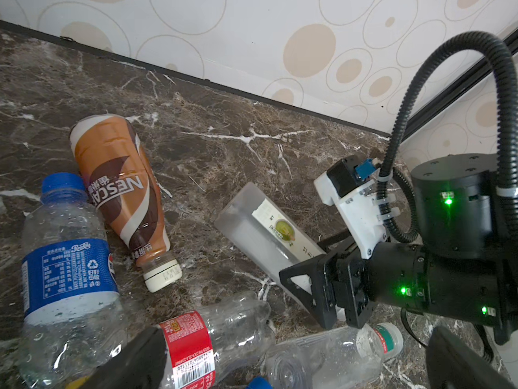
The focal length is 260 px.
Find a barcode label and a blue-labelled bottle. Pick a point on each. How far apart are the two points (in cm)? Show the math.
Barcode label: at (199, 365), depth ~ 20.6 cm
Blue-labelled bottle: at (75, 323), depth ~ 18.3 cm
Difference across the image ~ 8.8 cm
Depth difference = 20.6 - 18.3 = 2.3 cm
Total distance = sqrt(difference across the image**2 + depth difference**2) = sqrt(8.8**2 + 2.3**2) = 9.1 cm
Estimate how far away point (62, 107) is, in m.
0.30
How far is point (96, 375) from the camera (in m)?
0.07
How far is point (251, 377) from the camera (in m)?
0.28
